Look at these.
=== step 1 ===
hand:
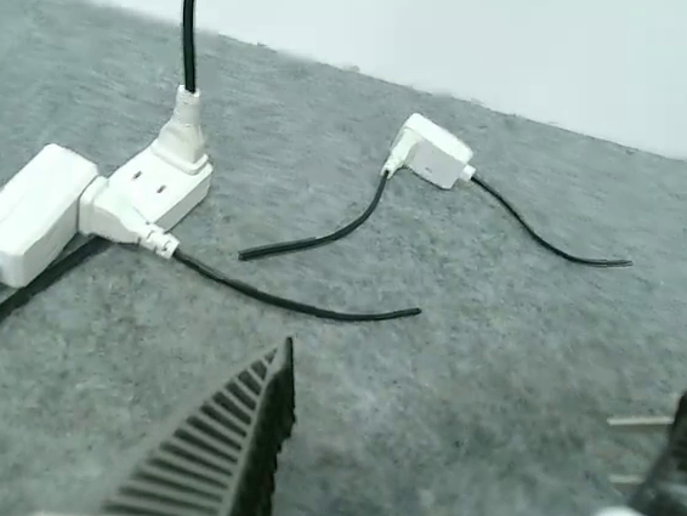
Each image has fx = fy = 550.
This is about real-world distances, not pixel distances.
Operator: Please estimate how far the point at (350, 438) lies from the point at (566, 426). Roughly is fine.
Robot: 0.12 m
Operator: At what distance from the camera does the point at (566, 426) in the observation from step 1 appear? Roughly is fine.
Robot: 0.26 m
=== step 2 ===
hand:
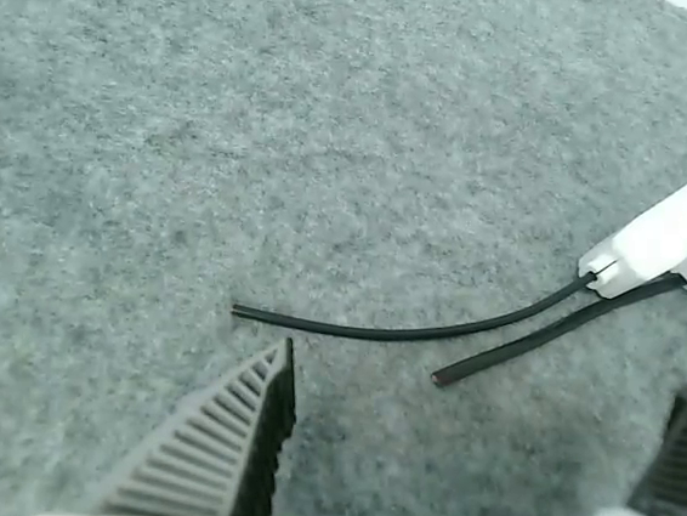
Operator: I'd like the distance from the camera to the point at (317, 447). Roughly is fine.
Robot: 0.16 m
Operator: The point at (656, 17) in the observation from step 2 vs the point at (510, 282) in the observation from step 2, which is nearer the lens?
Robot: the point at (510, 282) in the observation from step 2
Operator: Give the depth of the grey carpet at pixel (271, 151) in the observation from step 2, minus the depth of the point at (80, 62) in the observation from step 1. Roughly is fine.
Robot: -0.11 m
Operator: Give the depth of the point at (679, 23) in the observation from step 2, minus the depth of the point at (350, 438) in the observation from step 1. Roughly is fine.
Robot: 0.12 m
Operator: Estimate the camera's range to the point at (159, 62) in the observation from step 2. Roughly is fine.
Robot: 0.22 m
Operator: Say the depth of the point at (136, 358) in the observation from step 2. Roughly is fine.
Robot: 0.16 m
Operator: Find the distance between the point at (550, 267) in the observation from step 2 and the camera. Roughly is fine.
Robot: 0.21 m
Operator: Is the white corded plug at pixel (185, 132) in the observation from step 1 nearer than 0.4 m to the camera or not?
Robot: yes
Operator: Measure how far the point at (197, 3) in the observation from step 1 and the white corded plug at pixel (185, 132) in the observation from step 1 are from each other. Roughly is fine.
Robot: 0.19 m
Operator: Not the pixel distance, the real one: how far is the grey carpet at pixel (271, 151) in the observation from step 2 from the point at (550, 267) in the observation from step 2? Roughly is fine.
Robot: 0.12 m
